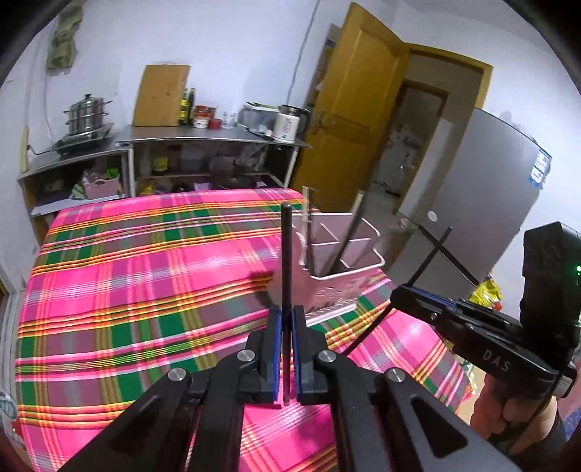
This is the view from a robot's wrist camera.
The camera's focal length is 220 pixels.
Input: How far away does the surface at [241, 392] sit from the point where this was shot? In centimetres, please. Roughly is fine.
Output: 7 centimetres
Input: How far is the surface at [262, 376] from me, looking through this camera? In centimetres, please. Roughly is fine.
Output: 7 centimetres
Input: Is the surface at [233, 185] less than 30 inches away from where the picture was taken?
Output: nope
